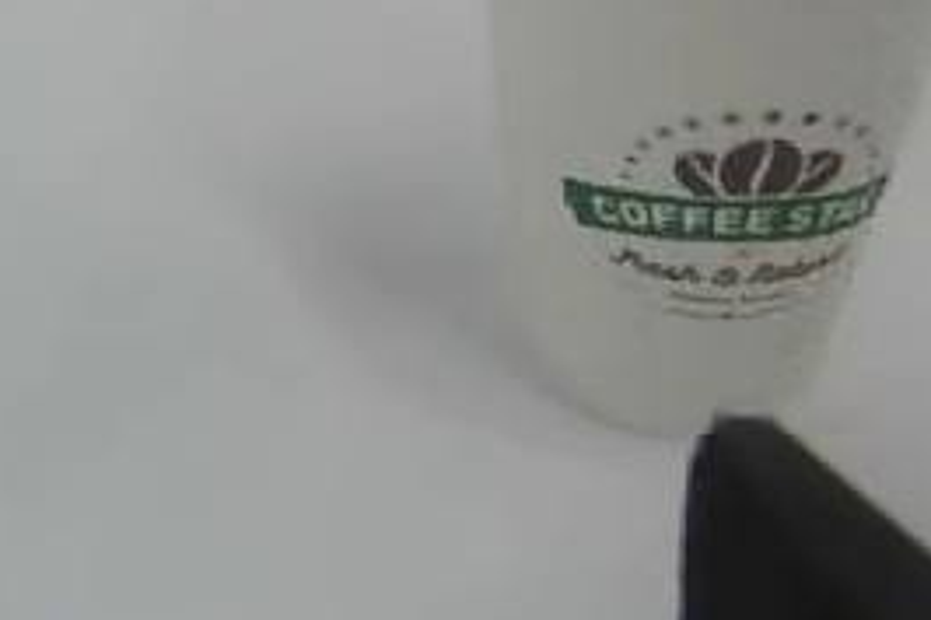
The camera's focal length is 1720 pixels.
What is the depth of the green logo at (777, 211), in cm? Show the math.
True span ≈ 4.8 cm
Edges: (588, 231), (881, 201)
Apparent span = √((881 − 588)² + (231 − 201)²) = 295 px
Depth = focal length × true span ÷ apparent span = 1720 × 4.8 ÷ 295 = 28.0 cm
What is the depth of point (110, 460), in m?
0.32
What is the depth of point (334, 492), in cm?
31.1
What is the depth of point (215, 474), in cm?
31.5
